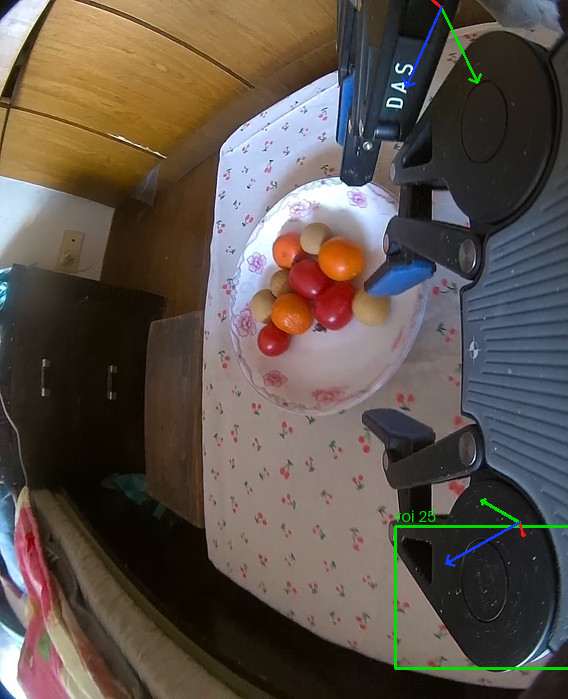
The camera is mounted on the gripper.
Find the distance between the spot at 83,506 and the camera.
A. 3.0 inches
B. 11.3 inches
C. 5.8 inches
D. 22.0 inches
D. 22.0 inches
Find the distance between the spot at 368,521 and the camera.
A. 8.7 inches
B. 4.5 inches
A. 8.7 inches
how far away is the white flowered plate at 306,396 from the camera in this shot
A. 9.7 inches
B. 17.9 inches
A. 9.7 inches
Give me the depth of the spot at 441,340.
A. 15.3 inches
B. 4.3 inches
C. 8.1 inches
C. 8.1 inches
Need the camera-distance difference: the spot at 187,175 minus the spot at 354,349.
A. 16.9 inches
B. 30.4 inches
B. 30.4 inches
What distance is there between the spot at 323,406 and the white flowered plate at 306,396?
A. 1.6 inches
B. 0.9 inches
B. 0.9 inches
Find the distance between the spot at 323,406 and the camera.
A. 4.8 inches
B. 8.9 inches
B. 8.9 inches
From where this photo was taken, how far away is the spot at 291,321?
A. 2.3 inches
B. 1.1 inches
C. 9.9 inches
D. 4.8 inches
C. 9.9 inches
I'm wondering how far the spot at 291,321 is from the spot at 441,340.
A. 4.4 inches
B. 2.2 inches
A. 4.4 inches
